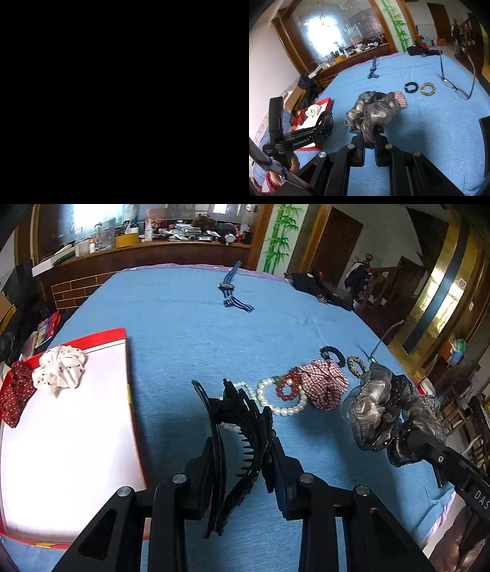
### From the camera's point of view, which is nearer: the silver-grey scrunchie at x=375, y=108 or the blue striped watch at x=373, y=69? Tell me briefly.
That would be the silver-grey scrunchie.

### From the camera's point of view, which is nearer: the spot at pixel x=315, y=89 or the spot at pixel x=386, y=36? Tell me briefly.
That would be the spot at pixel x=386, y=36.

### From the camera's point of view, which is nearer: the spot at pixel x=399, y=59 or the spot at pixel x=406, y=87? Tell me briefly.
That would be the spot at pixel x=406, y=87.

